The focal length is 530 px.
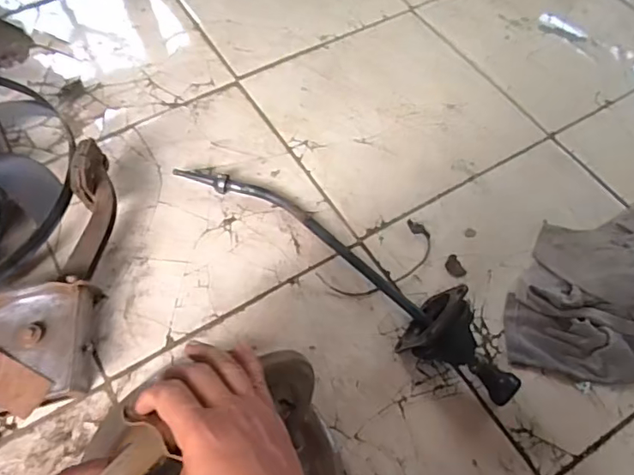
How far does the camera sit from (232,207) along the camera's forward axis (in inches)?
32.87

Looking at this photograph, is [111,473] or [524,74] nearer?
[111,473]

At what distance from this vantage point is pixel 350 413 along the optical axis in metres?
0.693

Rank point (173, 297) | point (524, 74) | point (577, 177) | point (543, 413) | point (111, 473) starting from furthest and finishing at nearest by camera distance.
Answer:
point (524, 74)
point (577, 177)
point (173, 297)
point (543, 413)
point (111, 473)

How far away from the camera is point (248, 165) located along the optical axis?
0.874 m

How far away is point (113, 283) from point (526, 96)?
756mm

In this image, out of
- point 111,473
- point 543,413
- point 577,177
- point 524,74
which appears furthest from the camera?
point 524,74

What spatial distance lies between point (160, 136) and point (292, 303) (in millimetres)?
373

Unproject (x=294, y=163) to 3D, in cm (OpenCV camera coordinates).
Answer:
(-3.6, -12.1, 87.2)

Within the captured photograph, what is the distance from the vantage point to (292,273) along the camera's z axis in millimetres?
785

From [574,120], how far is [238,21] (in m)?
0.635

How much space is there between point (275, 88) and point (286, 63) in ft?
0.206

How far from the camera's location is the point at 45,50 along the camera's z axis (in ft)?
3.230

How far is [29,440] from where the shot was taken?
0.672 meters

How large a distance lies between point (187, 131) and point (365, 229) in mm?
347

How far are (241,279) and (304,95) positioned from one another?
354mm

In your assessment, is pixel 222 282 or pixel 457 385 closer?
pixel 457 385

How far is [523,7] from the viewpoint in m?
1.013

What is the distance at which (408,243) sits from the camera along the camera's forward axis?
2.634 ft

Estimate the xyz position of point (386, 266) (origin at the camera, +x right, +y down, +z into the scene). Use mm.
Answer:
(103, 42, 789)

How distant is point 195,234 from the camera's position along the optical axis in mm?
814

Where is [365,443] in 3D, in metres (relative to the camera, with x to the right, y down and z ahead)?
(0.061, 0.261, 0.675)
